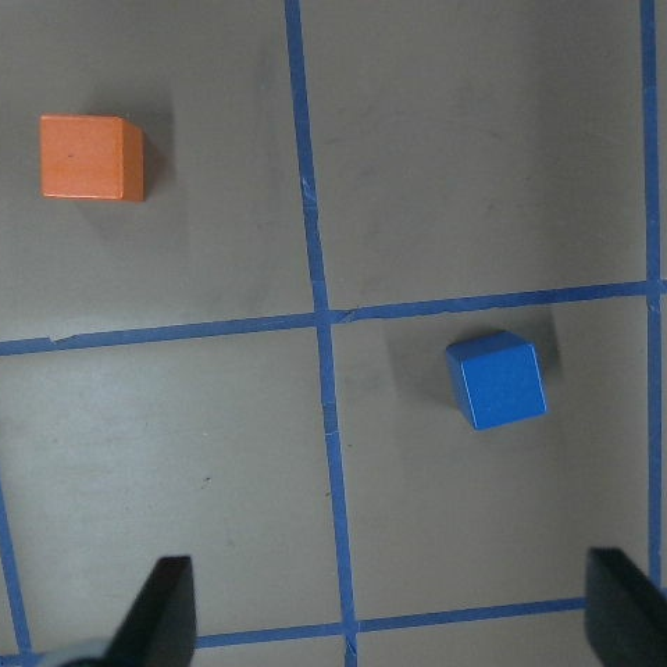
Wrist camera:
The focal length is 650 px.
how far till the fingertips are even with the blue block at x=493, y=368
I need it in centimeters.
About 25.5 cm
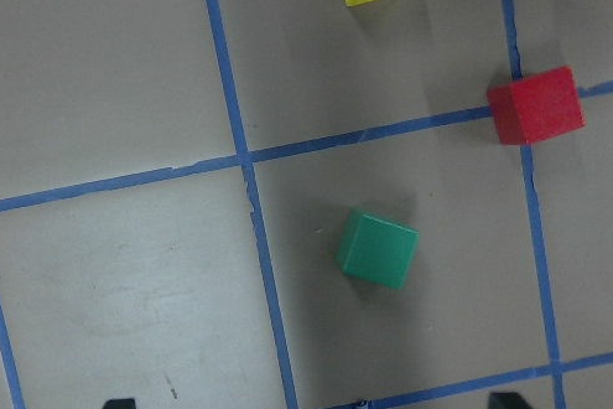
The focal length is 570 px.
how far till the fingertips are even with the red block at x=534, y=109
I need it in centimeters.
About 29.5 cm
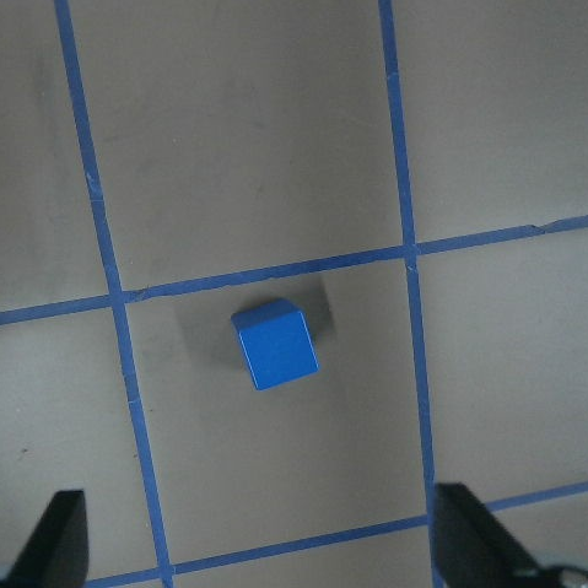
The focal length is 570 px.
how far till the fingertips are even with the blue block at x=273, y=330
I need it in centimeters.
About 24.9 cm
